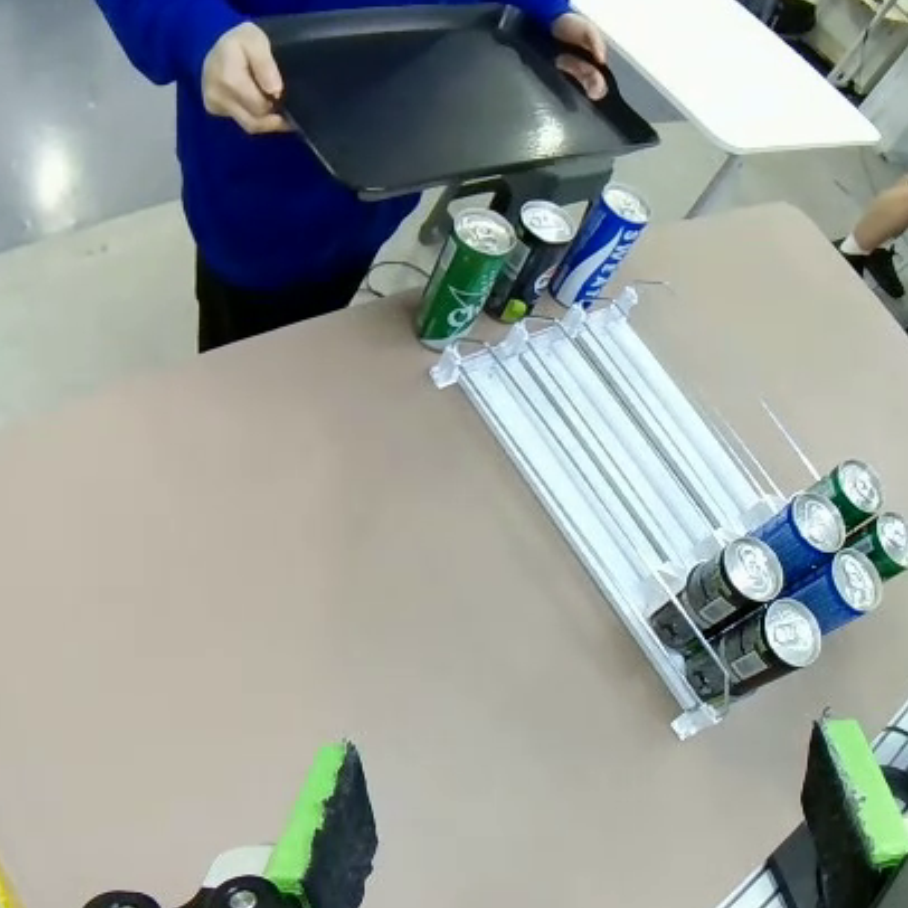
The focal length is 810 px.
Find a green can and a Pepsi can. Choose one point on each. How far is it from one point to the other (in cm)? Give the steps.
Green can: pixel (853, 486), depth: about 62.8 cm
Pepsi can: pixel (804, 535), depth: about 58.5 cm
Difference in the image plane: about 7.1 cm
Depth difference = 62.8 - 58.5 = 4.3 cm
Straight-line distance = sqrt(difference in the image plane^2 + depth difference^2) = sqrt(7.1^2 + 4.3^2) = 8.3 cm
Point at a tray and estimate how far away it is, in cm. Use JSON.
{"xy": [410, 99], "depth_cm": 65.7}
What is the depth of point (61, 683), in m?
0.47
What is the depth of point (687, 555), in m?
0.71
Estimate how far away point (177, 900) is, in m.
0.45
